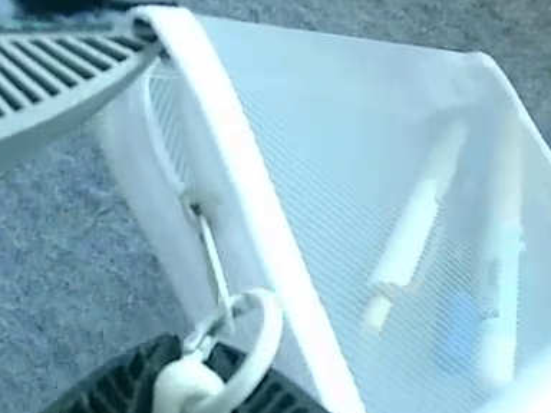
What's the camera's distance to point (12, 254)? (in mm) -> Close to 254 mm.
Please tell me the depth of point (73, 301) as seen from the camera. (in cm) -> That's 24.9 cm.
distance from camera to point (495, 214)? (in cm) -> 28.3 cm from the camera.
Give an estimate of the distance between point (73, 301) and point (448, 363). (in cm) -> My estimate is 14.8 cm.
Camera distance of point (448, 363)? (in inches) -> About 9.9 in from the camera.
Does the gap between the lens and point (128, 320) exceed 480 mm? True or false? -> False
